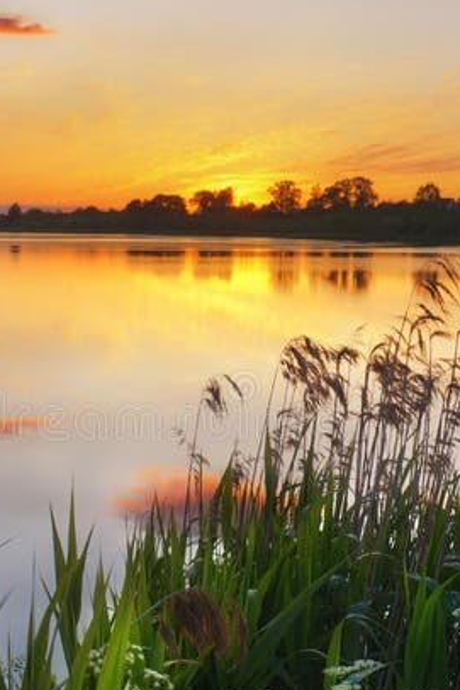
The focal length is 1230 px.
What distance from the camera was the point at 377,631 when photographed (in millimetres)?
5257

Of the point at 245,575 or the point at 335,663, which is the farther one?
the point at 245,575

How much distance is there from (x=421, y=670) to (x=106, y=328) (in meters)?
25.2

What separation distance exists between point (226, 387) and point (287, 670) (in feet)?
12.9

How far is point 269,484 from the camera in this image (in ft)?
21.1

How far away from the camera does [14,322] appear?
3163 cm

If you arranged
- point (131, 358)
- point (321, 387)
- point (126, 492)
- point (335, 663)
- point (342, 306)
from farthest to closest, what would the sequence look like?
point (342, 306), point (131, 358), point (126, 492), point (321, 387), point (335, 663)

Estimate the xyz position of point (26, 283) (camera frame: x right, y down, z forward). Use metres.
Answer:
(-7.18, -2.15, 43.24)

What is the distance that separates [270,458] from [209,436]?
8.19 feet

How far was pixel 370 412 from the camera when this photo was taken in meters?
7.01

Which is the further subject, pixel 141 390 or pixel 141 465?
pixel 141 390

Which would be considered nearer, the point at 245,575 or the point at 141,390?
the point at 245,575

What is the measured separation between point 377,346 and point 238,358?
15.3 meters

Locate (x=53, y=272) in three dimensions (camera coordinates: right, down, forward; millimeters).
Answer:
(-6992, -2883, 48679)

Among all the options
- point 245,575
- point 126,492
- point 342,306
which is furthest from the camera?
point 342,306

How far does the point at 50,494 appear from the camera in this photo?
12.5 meters

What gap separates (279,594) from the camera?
5.31 m

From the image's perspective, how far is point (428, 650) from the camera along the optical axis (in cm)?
459

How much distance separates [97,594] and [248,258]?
4935cm

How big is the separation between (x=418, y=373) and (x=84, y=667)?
4176 mm

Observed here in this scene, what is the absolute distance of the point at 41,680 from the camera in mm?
3399

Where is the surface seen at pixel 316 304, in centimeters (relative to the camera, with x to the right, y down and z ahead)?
(217, -101, 3128)

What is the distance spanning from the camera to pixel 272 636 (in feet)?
14.9
